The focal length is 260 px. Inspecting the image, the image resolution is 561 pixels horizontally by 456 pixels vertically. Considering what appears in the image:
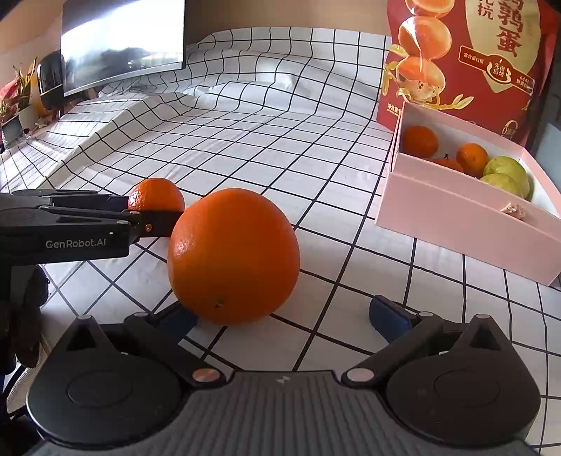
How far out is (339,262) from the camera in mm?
182

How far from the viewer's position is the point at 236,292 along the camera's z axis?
0.336 feet

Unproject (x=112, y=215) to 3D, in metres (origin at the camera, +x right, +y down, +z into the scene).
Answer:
(-0.099, -0.012, 0.126)

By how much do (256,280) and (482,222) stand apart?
0.569 ft

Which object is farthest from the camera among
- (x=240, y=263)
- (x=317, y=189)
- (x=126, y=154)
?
(x=126, y=154)

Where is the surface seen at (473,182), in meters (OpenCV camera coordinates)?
(0.133, -0.038, 0.146)

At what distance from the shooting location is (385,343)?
0.136 meters

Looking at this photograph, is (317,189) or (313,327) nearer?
(313,327)

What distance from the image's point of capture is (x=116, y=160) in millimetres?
311

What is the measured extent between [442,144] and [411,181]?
199 mm

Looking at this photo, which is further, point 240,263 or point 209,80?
point 209,80

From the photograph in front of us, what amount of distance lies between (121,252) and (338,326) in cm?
12.9

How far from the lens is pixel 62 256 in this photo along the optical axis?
9.1 centimetres

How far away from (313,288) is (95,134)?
0.435 metres

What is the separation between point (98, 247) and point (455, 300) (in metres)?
0.224

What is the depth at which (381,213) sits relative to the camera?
7.81 inches

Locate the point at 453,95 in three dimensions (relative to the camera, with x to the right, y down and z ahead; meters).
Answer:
(0.231, -0.193, 0.263)

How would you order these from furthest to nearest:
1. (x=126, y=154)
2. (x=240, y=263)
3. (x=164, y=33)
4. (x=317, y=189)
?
(x=164, y=33) > (x=126, y=154) > (x=317, y=189) > (x=240, y=263)

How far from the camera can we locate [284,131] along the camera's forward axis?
0.355 meters

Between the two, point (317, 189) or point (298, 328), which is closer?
point (298, 328)

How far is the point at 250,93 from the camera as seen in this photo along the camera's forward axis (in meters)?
0.429

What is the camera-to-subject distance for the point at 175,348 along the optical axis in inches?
2.61

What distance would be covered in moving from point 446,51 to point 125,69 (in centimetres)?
67.6
